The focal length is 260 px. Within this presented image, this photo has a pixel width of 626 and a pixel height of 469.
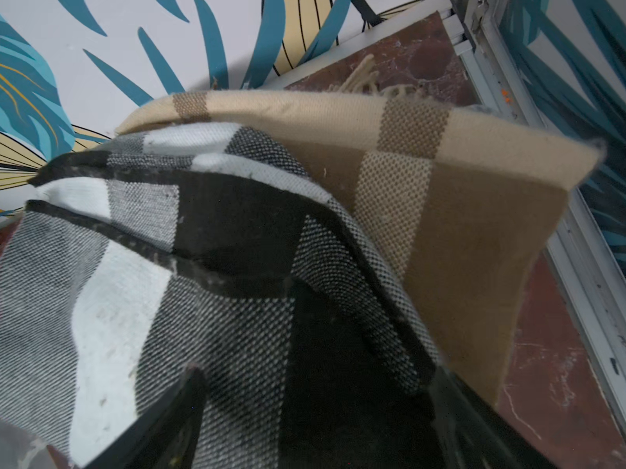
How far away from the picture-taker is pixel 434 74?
0.730 feet

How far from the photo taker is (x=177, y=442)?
0.259 ft

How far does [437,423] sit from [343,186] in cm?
9.8

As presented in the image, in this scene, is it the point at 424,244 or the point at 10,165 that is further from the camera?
the point at 10,165

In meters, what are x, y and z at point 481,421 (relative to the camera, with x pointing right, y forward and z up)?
(0.044, 0.069, -0.046)

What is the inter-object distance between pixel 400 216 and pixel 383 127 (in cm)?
4.5

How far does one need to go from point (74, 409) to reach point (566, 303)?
0.323 meters

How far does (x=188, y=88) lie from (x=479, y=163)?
0.992 feet

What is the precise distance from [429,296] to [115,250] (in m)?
0.168

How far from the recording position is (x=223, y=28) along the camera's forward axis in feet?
0.805

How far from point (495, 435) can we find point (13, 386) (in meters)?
0.265

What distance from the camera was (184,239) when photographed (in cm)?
12.7

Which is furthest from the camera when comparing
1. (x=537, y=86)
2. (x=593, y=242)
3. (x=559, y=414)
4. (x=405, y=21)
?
(x=405, y=21)

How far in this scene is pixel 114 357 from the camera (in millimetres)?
134

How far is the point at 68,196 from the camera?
173 millimetres

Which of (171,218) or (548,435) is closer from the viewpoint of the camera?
(171,218)

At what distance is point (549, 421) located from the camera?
163mm

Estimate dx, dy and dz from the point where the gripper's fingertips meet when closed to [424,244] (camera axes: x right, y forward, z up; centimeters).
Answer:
(5.0, 2.7, 4.5)

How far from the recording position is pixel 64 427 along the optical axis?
162 mm

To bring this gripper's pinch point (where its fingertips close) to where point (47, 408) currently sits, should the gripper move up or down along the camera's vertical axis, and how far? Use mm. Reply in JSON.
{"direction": "down", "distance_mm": 51}

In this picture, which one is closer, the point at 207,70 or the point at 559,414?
the point at 559,414

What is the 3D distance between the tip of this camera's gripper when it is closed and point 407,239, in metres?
0.070

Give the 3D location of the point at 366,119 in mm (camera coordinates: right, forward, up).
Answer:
(28, 138, 57)

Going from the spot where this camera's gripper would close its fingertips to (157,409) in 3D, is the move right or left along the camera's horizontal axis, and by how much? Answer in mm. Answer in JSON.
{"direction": "left", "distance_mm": 45}

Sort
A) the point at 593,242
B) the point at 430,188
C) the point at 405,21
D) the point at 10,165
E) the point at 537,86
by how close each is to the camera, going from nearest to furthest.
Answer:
the point at 430,188, the point at 593,242, the point at 537,86, the point at 405,21, the point at 10,165

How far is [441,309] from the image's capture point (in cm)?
12.5

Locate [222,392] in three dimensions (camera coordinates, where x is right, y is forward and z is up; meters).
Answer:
(-0.031, 0.093, -0.051)
